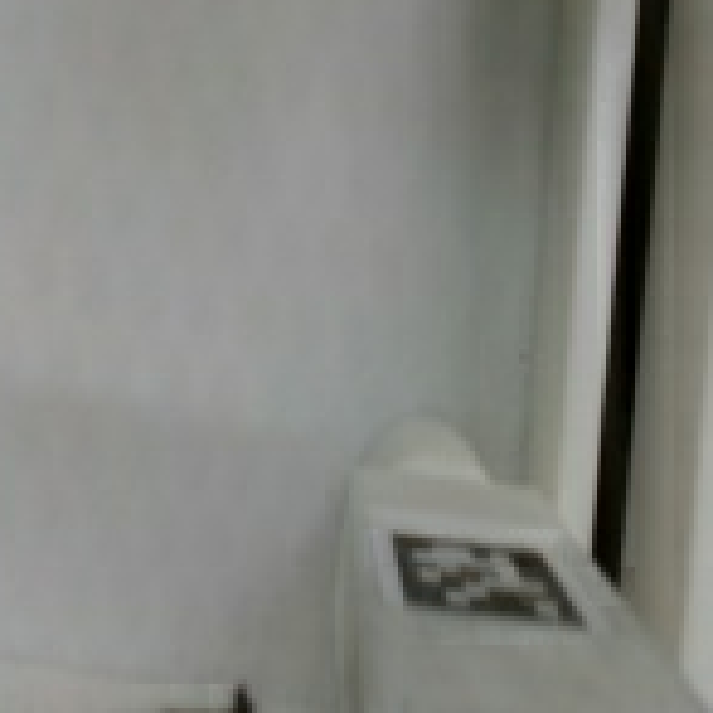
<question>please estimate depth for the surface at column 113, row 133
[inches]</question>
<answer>About 5.9 in.</answer>
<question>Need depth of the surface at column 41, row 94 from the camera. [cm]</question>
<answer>About 14.9 cm.</answer>
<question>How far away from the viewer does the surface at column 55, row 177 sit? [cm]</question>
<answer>About 15.0 cm.</answer>
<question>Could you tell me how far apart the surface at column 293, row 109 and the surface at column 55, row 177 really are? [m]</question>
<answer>About 0.045 m.</answer>
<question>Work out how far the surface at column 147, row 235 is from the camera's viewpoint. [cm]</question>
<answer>About 15.1 cm.</answer>
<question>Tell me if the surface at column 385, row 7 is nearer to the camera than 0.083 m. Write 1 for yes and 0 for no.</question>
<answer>0</answer>
